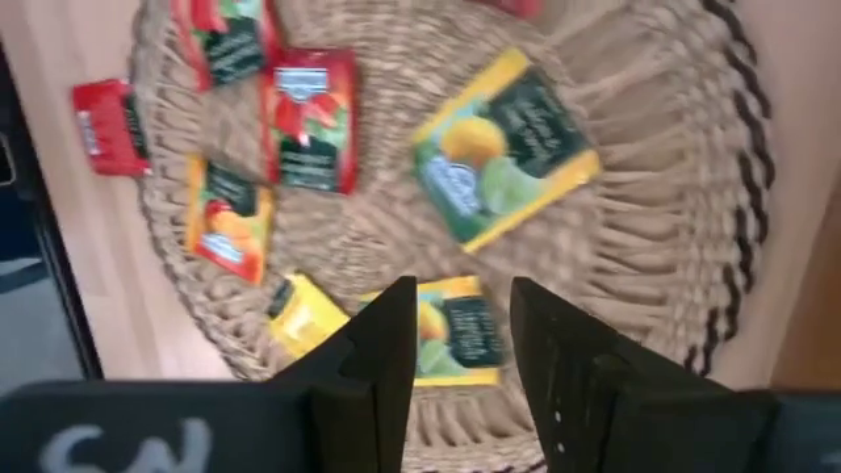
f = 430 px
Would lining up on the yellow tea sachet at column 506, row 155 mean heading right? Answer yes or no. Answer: Yes.
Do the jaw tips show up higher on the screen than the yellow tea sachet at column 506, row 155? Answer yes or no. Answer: No.
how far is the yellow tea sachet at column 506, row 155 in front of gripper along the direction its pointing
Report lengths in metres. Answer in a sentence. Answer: In the pointing direction, the distance still to close between the jaws and the yellow tea sachet at column 506, row 155 is 0.104 metres.
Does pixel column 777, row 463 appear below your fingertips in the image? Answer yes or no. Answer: Yes.
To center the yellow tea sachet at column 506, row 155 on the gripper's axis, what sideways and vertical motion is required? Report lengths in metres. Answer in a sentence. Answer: In the gripper's frame, pointing the fingers straight at the yellow tea sachet at column 506, row 155 calls for a shift of 0.031 metres to the right and 0.020 metres up.
